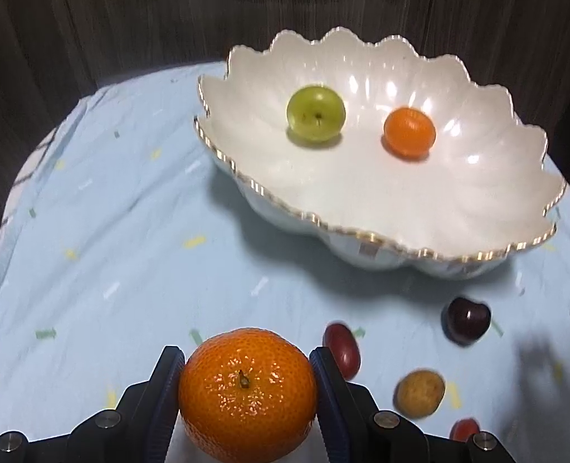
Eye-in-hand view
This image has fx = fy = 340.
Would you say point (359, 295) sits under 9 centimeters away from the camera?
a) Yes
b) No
b
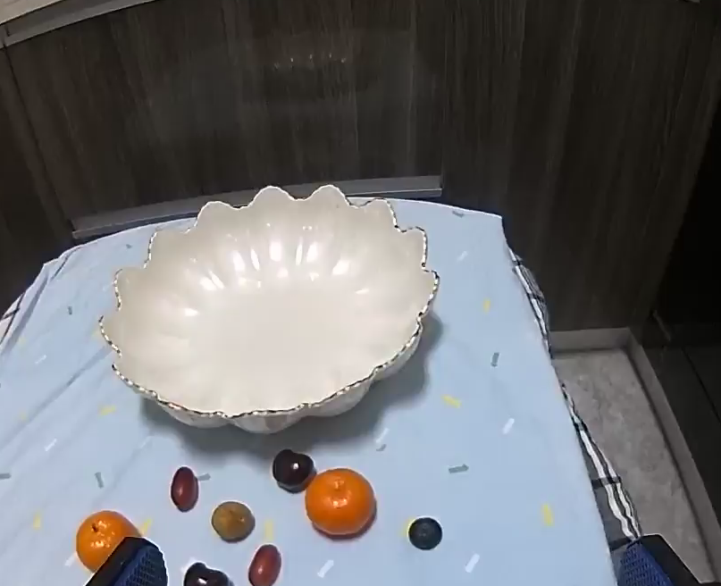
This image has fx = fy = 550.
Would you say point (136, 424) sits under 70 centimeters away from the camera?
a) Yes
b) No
a
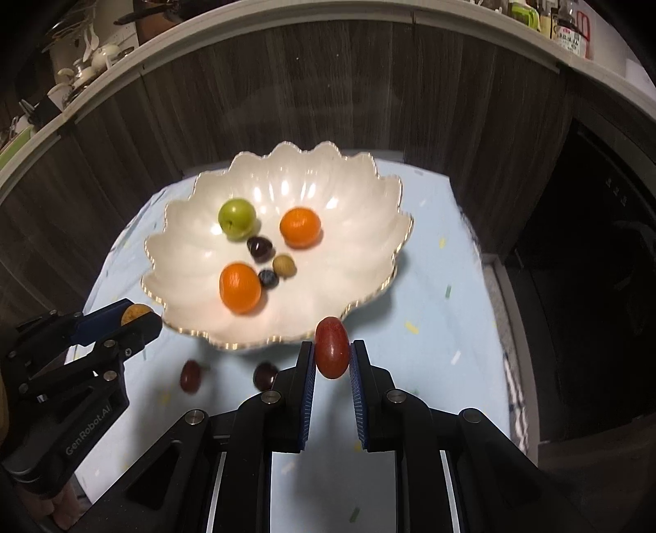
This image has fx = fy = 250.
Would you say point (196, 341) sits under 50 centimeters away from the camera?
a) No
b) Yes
b
